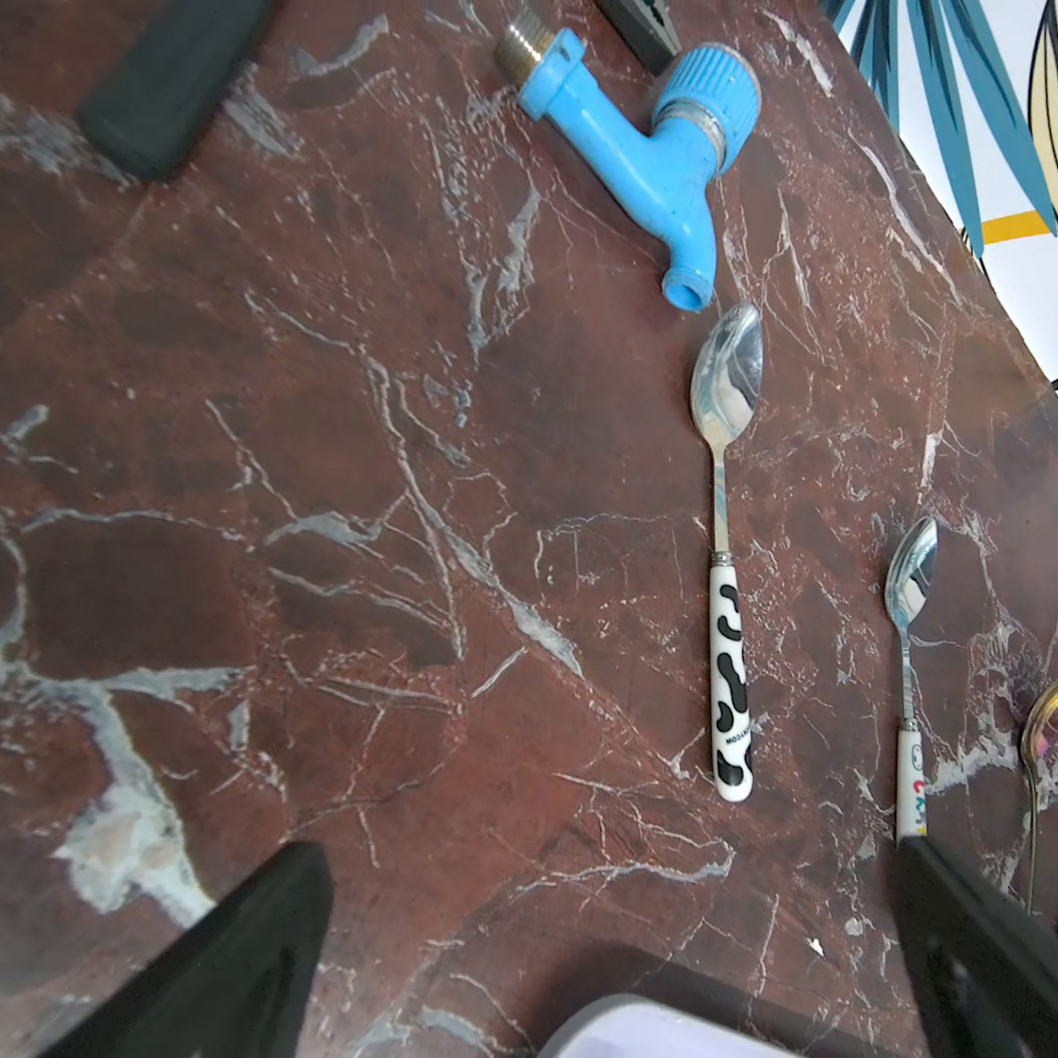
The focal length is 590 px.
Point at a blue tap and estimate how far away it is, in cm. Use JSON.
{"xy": [654, 170], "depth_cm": 21.8}
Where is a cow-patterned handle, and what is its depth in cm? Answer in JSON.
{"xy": [731, 718], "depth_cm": 22.2}
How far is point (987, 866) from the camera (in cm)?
33.3
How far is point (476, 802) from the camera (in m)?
0.18
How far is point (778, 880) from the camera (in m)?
0.24
